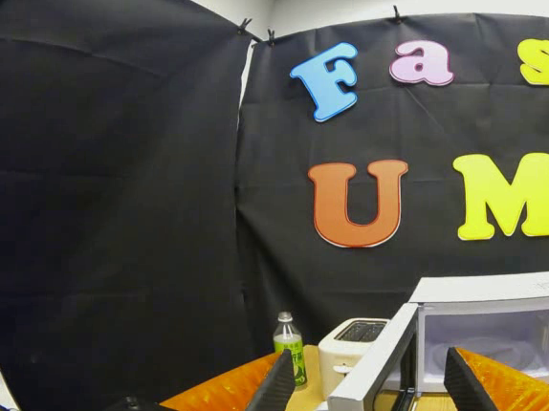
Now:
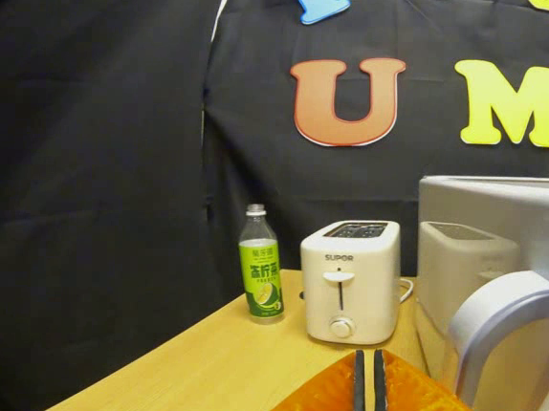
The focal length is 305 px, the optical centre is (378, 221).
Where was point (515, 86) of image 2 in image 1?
[508, 178]
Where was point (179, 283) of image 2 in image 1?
[220, 352]
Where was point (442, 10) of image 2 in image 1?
[441, 99]
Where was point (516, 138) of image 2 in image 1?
[509, 230]
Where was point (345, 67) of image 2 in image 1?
[355, 170]
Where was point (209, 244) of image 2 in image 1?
[246, 320]
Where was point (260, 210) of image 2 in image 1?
[288, 317]
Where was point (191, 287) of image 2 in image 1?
[230, 355]
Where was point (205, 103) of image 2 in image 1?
[236, 201]
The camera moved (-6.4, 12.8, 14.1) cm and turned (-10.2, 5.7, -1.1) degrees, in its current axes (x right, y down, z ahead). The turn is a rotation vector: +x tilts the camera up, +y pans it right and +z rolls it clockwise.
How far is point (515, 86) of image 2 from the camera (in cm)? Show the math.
In image 1: (508, 178)
Lens distortion: too large to triangulate
Depth by eye ≈ 69.6 cm
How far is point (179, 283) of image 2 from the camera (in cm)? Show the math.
In image 1: (220, 352)
Lens distortion: too large to triangulate
Depth by eye ≈ 63.6 cm
